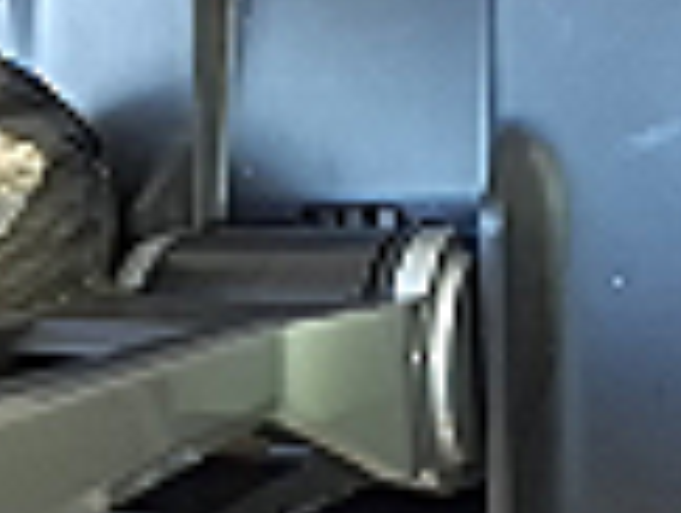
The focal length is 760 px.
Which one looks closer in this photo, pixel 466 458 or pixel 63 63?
pixel 466 458

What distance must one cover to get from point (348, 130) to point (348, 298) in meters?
0.159

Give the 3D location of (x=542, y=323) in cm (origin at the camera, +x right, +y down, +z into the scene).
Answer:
(10.0, 3.3, 36.8)

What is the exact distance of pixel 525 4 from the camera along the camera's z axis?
382mm

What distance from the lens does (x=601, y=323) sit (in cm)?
36.0

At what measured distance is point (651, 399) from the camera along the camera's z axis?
0.352 metres

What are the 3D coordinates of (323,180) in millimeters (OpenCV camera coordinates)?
(-9, -46, 464)

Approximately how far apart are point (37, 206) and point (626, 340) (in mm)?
297

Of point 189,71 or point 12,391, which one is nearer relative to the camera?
point 12,391

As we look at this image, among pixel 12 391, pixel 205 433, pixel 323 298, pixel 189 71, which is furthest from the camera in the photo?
pixel 189 71

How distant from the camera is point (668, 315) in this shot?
1.147 feet

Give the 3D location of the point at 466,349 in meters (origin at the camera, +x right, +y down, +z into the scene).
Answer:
(0.057, 0.042, 0.338)

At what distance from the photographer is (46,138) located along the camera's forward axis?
410 millimetres

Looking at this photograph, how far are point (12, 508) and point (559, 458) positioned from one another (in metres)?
0.269

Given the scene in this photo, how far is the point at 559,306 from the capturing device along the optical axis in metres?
0.366

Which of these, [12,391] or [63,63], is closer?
[12,391]

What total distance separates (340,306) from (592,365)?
0.458 feet

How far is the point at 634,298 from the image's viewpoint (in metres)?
0.355

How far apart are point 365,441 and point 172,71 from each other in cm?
29.3

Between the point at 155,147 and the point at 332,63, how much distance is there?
127mm

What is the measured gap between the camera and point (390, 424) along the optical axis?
0.309 m

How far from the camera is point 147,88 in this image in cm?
49.8

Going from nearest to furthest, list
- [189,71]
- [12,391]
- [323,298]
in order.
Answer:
[12,391], [323,298], [189,71]
